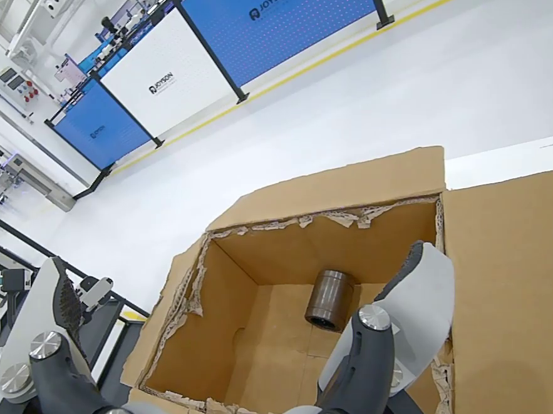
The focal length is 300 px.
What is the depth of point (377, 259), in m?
0.37
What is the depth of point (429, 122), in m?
1.43
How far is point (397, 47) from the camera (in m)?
2.01
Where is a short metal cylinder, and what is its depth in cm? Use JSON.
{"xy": [333, 292], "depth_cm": 40.1}
